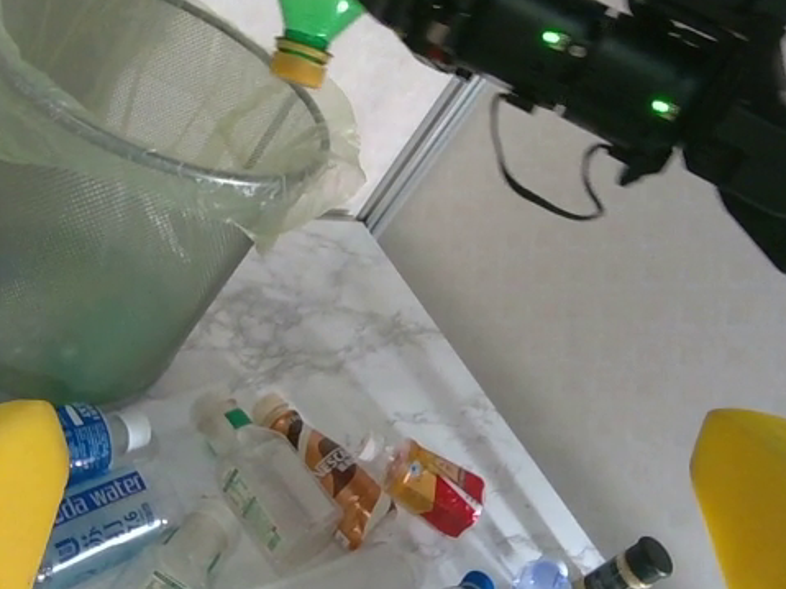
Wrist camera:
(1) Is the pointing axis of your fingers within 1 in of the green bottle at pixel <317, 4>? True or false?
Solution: False
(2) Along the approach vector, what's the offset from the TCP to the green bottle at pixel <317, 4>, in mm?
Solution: 276 mm
